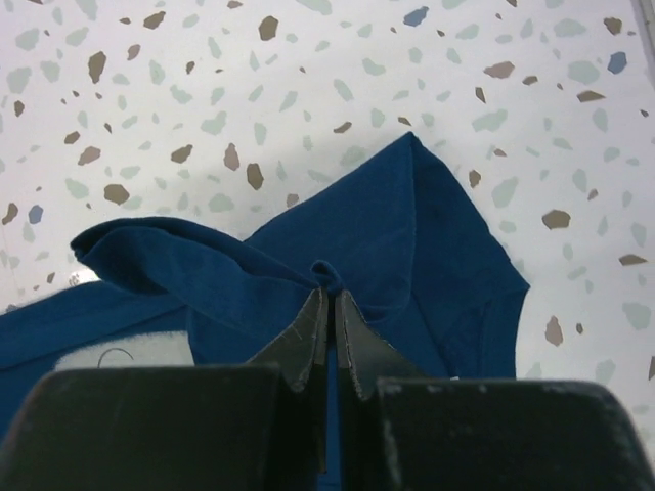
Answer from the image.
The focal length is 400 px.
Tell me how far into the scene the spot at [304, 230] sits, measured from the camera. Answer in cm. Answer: ~27.9 cm.
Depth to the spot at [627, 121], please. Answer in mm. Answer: ~280 mm.
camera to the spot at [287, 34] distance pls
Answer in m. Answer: ~0.302 m.
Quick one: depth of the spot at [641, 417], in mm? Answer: ~279 mm.
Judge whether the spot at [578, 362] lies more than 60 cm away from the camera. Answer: No.
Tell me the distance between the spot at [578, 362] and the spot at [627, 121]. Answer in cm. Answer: ~17.4 cm.
